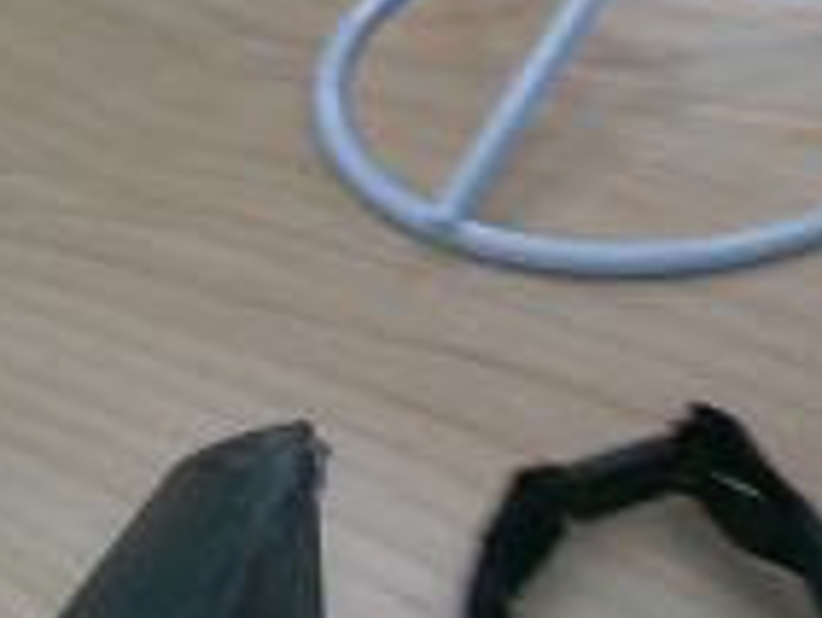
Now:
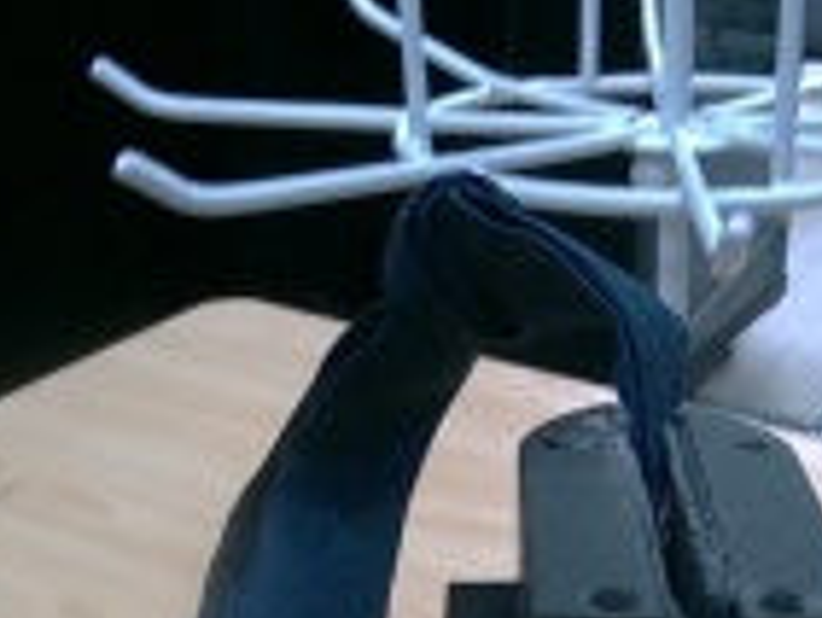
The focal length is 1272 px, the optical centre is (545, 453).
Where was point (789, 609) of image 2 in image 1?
on the gripper
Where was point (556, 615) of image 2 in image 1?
on the gripper
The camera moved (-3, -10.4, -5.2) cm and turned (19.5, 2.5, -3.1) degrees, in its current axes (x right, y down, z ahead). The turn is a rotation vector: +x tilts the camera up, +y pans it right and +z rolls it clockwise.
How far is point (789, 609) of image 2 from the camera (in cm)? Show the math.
Same point in image 1: it moves with the camera, so can't triangulate
Estimated depth ≈ 8.0 cm
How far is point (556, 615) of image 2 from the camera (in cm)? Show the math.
Same point in image 1: it moves with the camera, so can't triangulate
Estimated depth ≈ 7.9 cm
